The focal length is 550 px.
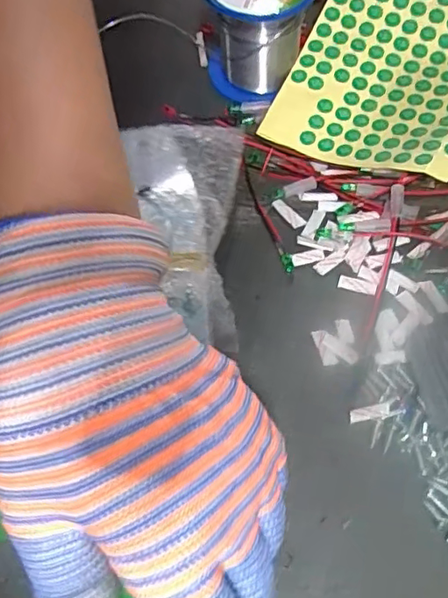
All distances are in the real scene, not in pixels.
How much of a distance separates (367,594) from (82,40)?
0.246 metres

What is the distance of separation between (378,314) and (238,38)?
0.178 metres

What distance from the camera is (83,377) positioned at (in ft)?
0.482

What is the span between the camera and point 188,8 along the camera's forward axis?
17.85 inches

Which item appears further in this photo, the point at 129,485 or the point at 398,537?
the point at 398,537

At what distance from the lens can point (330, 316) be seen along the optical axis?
0.271m

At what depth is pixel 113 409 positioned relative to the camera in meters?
0.147

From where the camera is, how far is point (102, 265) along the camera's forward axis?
158 mm

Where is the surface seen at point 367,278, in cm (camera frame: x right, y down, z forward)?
(7.5, -1.1, 28.0)

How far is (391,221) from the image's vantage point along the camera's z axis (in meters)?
0.287

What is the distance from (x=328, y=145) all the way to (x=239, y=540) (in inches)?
9.33

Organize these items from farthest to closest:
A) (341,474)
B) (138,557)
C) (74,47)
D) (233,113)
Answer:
1. (233,113)
2. (341,474)
3. (74,47)
4. (138,557)

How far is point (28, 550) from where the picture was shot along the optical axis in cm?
16.2

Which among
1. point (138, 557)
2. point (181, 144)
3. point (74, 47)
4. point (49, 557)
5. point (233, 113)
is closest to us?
point (138, 557)

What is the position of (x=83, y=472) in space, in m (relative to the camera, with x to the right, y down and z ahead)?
(-0.036, 0.045, 0.144)

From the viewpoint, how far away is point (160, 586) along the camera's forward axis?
14.0cm

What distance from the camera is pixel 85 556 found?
6.41 inches

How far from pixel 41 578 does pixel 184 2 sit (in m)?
0.436

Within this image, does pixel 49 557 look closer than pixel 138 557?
No

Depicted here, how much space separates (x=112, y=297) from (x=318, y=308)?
0.461 feet

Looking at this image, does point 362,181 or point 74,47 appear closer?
point 74,47

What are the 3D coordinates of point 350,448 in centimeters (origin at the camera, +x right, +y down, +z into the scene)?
(5.7, 6.7, 24.1)

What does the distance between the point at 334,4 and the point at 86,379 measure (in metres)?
0.306
